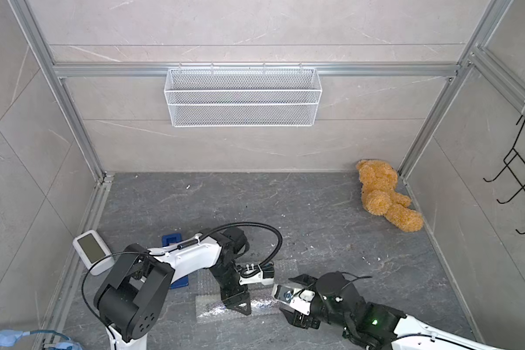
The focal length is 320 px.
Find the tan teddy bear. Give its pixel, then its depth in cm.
(376, 200), 95.4 cm
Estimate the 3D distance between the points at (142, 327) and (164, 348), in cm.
38.4
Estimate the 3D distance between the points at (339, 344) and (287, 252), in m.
0.298
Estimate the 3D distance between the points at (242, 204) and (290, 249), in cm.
23.8
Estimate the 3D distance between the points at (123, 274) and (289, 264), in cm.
57.9
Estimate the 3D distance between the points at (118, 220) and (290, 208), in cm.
59.9
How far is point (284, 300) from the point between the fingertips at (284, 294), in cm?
13.8
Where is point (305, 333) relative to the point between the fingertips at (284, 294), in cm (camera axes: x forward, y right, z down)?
4.6, 6.2, 11.9
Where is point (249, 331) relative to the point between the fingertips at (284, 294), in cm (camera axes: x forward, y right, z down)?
4.7, -8.7, 11.5
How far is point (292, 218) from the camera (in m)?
1.099
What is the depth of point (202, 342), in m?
0.840
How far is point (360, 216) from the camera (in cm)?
111.3
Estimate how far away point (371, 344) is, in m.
0.575
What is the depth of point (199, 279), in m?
0.949
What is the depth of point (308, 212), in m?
1.108
